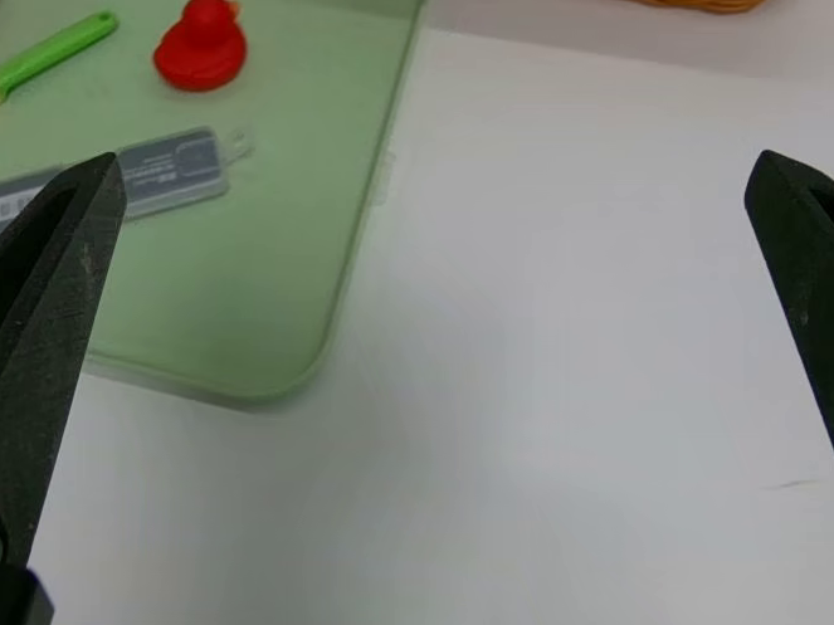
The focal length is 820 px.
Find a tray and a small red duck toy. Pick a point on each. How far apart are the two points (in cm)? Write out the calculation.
Tray: at (230, 267), depth ≈ 38.5 cm
Small red duck toy: at (201, 43), depth ≈ 41.3 cm
Gap in the image plane ≈ 11.3 cm
Depth gap = 41.3 - 38.5 = 2.8 cm
Total distance = sqrt(gap in the image plane^2 + depth gap^2) = sqrt(11.3^2 + 2.8^2) = 11.6 cm
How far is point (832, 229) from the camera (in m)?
0.097
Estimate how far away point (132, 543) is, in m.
0.333
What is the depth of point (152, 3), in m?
0.464
